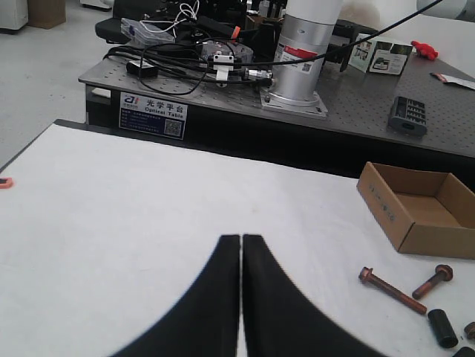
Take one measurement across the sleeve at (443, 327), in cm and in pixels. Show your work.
Real size ≈ 1.9 cm
Edge pixels: (433, 333), (451, 324)
Apparent size = √((451 − 433)² + (333 − 324)²) = 20 px
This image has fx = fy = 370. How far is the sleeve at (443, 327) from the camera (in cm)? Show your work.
Depth = focal length × real size ÷ apparent size = 370 × 1.9 ÷ 20 = 35.1 cm
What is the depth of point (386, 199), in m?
0.51
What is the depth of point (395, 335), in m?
0.36
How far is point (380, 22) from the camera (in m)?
2.42
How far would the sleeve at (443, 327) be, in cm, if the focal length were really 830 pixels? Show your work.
Depth = focal length × real size ÷ apparent size = 830 × 1.9 ÷ 20 = 78.8 cm
